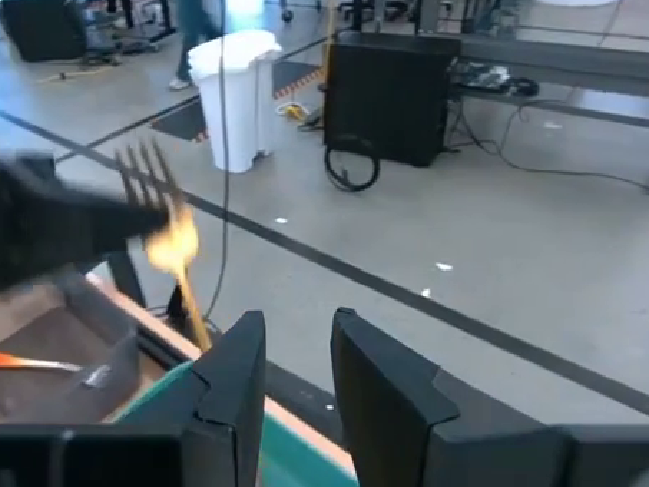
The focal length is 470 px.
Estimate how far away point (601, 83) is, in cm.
193.7
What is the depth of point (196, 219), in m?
2.169
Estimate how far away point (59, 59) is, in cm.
427.2
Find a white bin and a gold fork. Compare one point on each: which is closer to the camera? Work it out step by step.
White bin: pixel (251, 45), depth: about 218.9 cm
Gold fork: pixel (171, 245), depth: about 22.9 cm
Comparison: 22.9 < 218.9
Closer: gold fork
